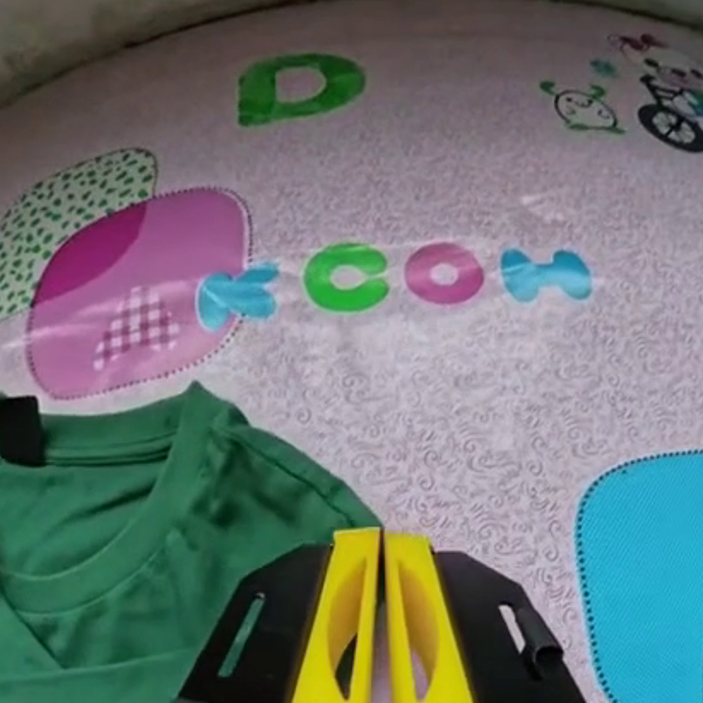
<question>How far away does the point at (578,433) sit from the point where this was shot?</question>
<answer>8.4 in</answer>
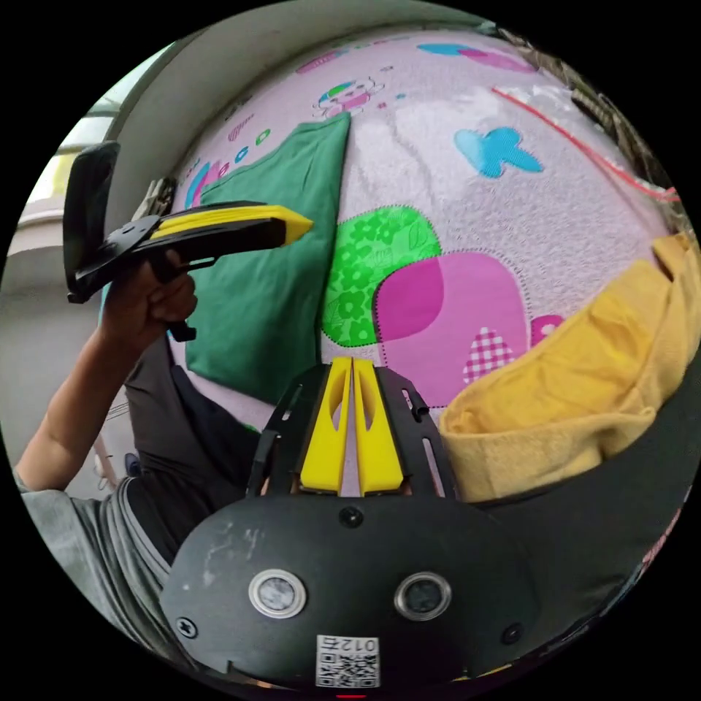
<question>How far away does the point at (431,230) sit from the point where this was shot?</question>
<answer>6.2 in</answer>
